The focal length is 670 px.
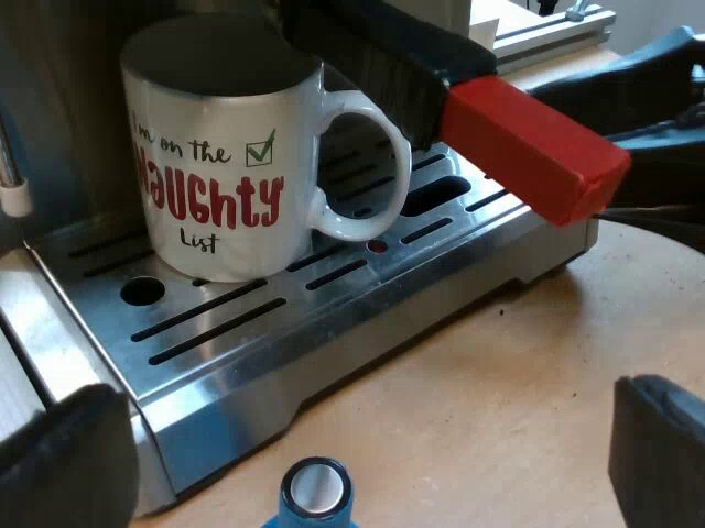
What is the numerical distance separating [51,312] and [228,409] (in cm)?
8.9

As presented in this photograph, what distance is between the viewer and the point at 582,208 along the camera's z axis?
15.5 centimetres

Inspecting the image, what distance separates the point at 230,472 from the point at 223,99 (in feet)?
0.54

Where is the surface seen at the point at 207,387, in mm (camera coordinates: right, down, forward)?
(-61, 43, 268)

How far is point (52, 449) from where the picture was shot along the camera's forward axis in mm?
92

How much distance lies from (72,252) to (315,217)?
4.49 inches

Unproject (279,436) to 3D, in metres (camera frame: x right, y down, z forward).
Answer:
(-0.039, 0.074, 0.318)

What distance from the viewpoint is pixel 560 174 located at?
0.502ft

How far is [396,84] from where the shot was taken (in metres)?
0.18

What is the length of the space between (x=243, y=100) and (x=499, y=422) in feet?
0.65

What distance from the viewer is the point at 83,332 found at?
282 millimetres

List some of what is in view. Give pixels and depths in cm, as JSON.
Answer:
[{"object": "pale wooden table", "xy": [497, 362], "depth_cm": 36.5}, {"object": "dark espresso machine", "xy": [50, 88], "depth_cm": 27.7}]

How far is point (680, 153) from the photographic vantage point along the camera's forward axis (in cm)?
23.9

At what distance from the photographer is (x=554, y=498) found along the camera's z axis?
0.31 meters

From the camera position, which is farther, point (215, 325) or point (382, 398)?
point (382, 398)

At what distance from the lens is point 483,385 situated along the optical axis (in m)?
0.35

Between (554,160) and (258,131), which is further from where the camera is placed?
(258,131)
